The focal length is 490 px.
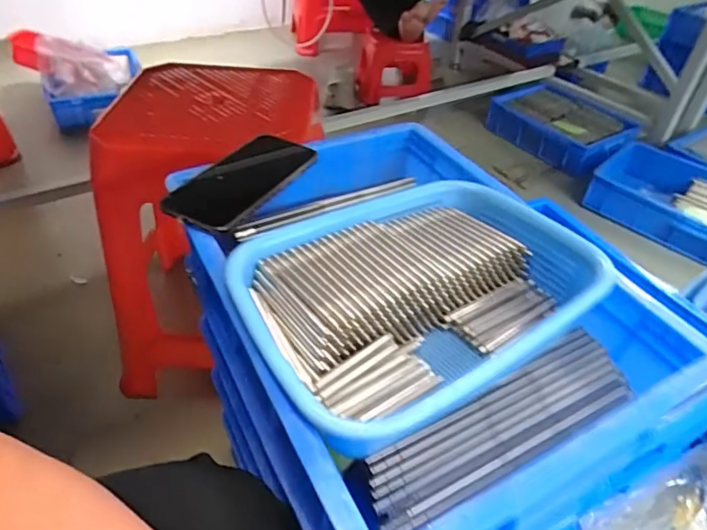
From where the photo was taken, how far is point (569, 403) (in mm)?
389

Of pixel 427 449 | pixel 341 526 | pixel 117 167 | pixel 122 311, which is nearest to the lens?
pixel 341 526

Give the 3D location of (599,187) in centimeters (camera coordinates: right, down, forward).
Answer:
(67.7, -21.2, 136.1)

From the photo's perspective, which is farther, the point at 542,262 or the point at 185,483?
the point at 542,262

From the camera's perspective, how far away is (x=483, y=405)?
1.256 feet

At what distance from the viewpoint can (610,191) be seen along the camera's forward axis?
53.00 inches

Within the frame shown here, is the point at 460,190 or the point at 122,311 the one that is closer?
the point at 460,190

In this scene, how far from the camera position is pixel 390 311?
0.401m

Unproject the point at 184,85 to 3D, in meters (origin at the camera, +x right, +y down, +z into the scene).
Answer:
(-0.253, -0.268, 0.740)

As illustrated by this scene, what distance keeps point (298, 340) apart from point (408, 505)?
13.6 cm

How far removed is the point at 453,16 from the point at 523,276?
219.6cm

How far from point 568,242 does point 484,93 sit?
1523 mm

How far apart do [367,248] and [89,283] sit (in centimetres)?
86.0

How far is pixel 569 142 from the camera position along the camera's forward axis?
163.9 centimetres

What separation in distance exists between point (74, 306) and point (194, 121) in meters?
0.649

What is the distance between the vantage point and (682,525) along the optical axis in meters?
0.714

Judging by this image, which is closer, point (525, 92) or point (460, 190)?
point (460, 190)

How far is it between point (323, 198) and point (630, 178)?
4.058 feet

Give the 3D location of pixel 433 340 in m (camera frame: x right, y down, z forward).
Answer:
(0.070, 0.066, 0.433)

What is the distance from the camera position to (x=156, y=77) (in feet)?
2.506

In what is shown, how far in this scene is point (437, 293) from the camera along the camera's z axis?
1.408 ft

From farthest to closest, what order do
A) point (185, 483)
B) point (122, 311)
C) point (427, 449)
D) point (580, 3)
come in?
point (580, 3)
point (122, 311)
point (427, 449)
point (185, 483)

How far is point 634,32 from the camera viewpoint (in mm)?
2020
